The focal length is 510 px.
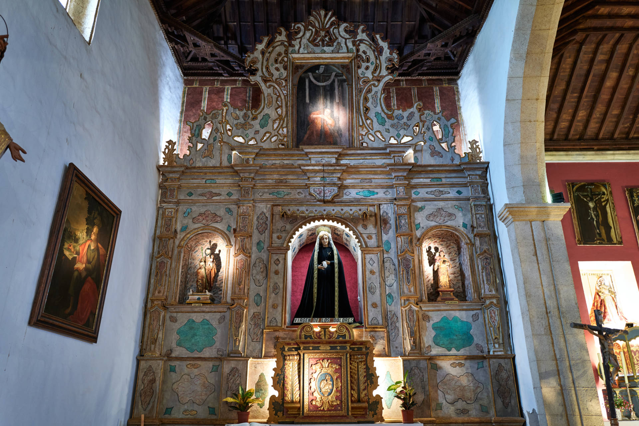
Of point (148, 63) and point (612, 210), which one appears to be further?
point (612, 210)

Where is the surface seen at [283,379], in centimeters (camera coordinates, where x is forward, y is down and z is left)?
(799, 260, 56)

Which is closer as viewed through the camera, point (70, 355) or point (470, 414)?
point (70, 355)

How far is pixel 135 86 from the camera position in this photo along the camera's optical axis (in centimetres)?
857

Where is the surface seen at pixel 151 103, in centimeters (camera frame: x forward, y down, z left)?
(939, -201, 308)

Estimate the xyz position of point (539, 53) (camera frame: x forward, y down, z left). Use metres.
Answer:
(7.98, -2.49, -3.42)

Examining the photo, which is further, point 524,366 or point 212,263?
point 212,263

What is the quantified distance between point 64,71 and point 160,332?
4.46 m

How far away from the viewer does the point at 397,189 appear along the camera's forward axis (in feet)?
31.3

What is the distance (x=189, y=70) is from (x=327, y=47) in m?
3.31

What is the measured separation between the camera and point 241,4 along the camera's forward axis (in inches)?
440

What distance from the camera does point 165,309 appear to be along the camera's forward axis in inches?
347

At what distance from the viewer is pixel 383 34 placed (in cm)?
1106

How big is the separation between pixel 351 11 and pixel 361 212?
499 cm

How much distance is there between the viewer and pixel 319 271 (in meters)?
9.16

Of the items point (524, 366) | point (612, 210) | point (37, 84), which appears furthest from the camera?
point (612, 210)

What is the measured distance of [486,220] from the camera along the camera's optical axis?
9.28 meters

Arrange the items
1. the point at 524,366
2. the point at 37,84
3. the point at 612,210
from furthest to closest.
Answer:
1. the point at 612,210
2. the point at 524,366
3. the point at 37,84

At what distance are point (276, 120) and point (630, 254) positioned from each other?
315 inches

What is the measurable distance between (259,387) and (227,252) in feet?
8.01

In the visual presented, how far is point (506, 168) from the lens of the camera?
27.6 feet

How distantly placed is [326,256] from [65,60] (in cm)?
518

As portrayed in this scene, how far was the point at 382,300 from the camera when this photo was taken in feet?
28.8
